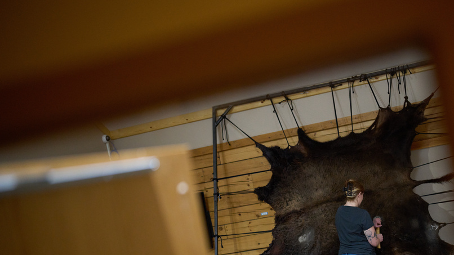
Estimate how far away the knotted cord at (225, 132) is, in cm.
929.9
